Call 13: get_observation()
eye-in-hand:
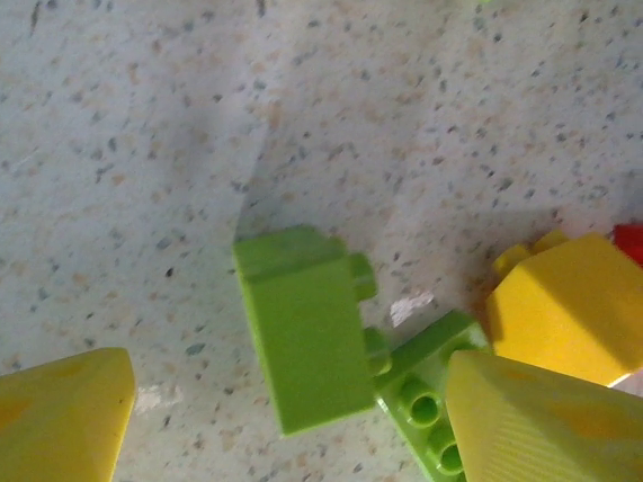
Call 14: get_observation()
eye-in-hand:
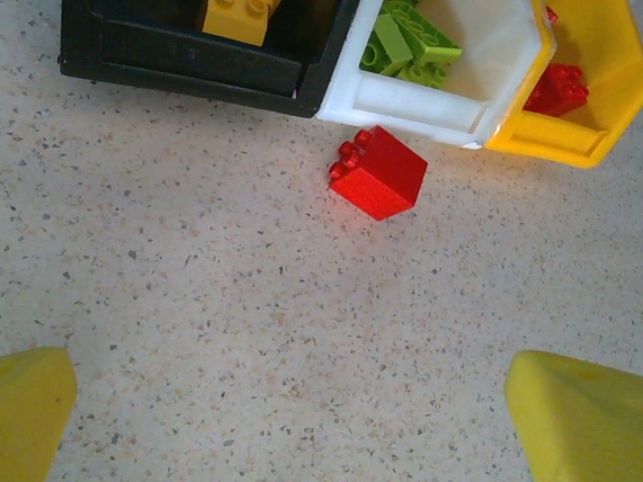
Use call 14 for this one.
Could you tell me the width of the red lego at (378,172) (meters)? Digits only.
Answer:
0.051
